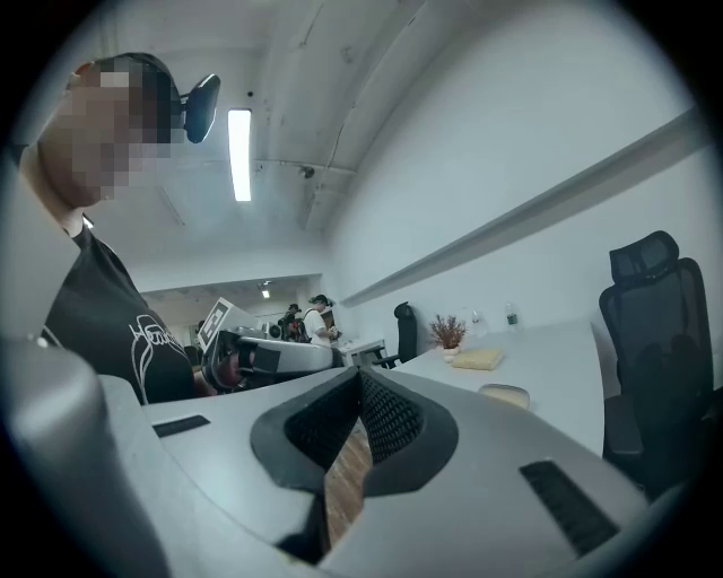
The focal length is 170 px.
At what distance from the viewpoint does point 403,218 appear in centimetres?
153.0

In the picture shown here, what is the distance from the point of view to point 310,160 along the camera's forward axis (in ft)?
6.08

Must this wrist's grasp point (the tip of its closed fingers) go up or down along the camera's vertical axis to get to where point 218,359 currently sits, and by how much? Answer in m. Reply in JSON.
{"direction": "down", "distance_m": 0.027}

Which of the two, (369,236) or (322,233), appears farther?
(322,233)

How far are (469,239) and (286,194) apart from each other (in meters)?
2.62

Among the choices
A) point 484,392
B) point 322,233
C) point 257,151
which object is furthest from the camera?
point 322,233

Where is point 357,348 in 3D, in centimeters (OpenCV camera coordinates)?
(-4.5, 79.3, 204.0)

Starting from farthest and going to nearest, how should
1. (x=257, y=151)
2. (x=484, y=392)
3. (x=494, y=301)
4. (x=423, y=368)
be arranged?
(x=257, y=151) > (x=494, y=301) > (x=423, y=368) > (x=484, y=392)

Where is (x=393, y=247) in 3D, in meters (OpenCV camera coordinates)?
(0.332, -0.376, 1.704)

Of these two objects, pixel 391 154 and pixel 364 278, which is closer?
pixel 391 154

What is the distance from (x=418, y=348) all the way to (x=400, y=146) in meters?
2.09

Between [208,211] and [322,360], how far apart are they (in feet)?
11.63

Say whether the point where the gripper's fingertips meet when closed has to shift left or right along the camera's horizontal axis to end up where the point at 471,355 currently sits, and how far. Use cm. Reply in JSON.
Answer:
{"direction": "right", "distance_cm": 55.4}

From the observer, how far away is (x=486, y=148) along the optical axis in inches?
30.63

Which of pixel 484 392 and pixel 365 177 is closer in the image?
pixel 484 392

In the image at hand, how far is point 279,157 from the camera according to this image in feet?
5.52

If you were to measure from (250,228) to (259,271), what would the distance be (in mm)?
871

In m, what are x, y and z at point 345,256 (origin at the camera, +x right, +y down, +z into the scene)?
(-0.256, -0.443, 2.690)

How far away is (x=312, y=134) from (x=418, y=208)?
1482 mm

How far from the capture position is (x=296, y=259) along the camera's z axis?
3.05 m

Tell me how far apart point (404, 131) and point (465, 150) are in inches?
29.55

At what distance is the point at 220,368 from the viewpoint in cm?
14.1

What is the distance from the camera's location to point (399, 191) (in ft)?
4.98

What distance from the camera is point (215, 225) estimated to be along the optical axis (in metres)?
2.46

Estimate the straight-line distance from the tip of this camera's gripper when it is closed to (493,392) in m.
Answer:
0.55

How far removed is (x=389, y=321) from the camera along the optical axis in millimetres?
2130

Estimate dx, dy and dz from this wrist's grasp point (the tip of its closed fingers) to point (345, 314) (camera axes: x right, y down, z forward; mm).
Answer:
(-293, 506, 3037)
